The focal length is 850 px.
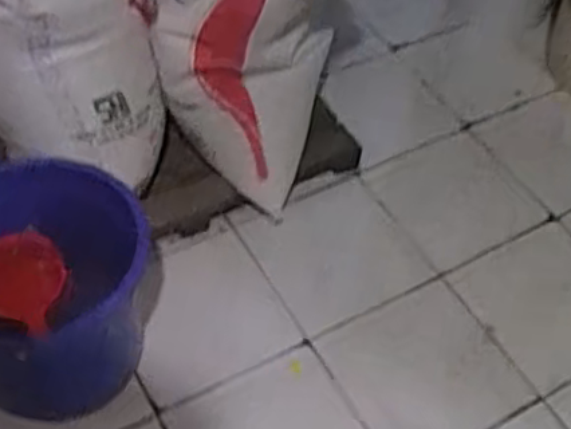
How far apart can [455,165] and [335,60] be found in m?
0.397

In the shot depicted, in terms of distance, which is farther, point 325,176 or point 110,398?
point 325,176

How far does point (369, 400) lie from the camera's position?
1513mm

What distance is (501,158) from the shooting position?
1784 millimetres

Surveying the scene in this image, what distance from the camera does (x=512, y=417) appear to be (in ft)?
4.815

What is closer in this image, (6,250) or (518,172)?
(6,250)

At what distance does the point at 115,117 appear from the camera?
1.470m

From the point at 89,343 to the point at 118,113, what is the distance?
0.393 meters

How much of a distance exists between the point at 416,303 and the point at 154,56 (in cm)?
66.6

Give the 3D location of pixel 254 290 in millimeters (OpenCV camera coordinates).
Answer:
(-62, 148, 1672)

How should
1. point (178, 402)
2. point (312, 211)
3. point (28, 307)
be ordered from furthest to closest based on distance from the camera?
point (312, 211), point (178, 402), point (28, 307)

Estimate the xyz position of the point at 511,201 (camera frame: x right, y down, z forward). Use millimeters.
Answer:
(455, -26, 1699)

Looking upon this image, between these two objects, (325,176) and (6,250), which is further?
(325,176)

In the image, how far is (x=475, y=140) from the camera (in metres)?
1.838

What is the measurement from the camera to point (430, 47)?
203.6 cm

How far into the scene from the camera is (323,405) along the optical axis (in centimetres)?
152.0

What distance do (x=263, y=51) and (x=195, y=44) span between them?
0.118m

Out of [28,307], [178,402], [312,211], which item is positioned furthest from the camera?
[312,211]

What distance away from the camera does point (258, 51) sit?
1.468 meters

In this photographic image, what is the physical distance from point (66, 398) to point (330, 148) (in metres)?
0.732

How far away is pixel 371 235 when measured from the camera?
1.677 meters

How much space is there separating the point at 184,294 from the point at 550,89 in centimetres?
93.3

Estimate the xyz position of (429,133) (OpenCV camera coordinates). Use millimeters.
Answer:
(325, -183, 1902)
